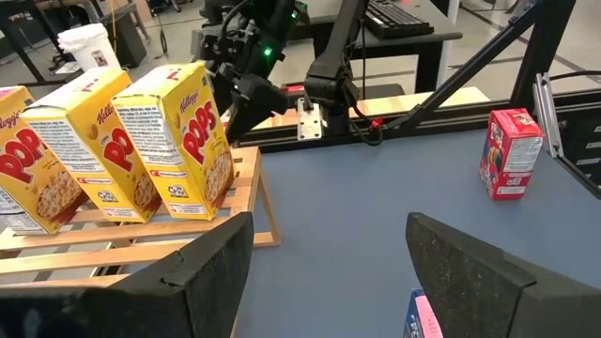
* **the red box at <514, 135> width:** 7.3 centimetres.
* **the red box at <514, 135> end-to-end length:** 13.3 centimetres.
* **the red box at <514, 135> camera depth:** 39.3 centimetres.
* **real distance the red box at <514, 135> to the yellow cereal box at <71, 117>:** 47.4 centimetres.
